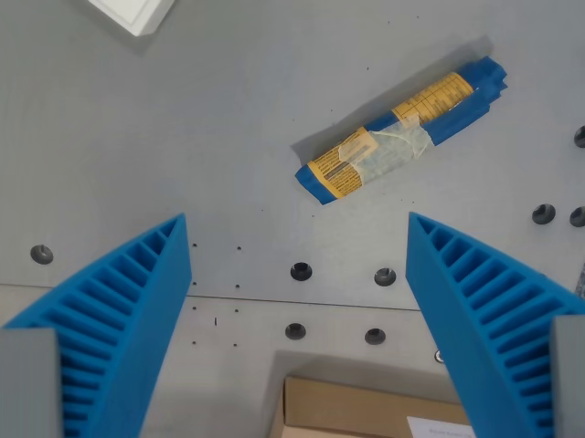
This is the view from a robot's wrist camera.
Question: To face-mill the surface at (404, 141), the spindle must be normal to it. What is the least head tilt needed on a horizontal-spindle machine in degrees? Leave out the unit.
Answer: 82

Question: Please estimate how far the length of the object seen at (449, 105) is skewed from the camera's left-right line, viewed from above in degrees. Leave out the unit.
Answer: 33

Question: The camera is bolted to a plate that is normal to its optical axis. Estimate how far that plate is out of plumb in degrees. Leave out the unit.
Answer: 65

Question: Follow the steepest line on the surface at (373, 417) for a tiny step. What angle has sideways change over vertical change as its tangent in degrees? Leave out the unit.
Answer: 0

